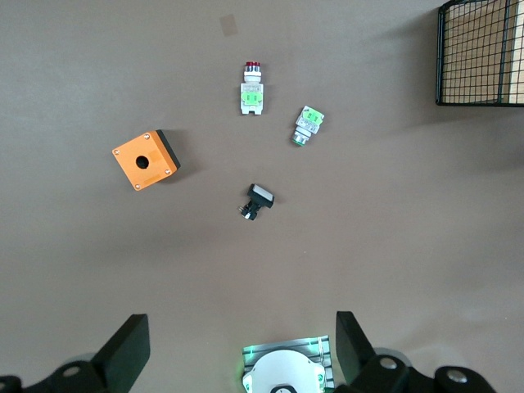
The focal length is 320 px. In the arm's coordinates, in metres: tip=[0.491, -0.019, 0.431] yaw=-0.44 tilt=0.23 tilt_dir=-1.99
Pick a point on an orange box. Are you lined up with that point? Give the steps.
Orange box: at (146, 159)
Spot straight below the gripper: (257, 160)
Offset right in the picture ≈ -0.183 m
Offset up in the picture ≈ 0.016 m
Picture right, in the arm's axes = (cos(yaw), sin(yaw)) = (cos(-0.44), sin(-0.44)) = (0.905, -0.426)
Picture up, in the arm's axes = (-sin(yaw), cos(yaw)) = (0.426, 0.905)
Move = offset right · picture right + offset up · picture up = -0.183 · (0.905, -0.426) + 0.016 · (0.426, 0.905) = (-0.159, 0.092) m
Target = tip + move = (0.491, -0.019) + (-0.159, 0.092) = (0.332, 0.073) m
Distance to move = √((-0.159)² + 0.092²) = 0.184 m
Lined up (within 0.02 m)? 0.184 ≥ 0.02, so no
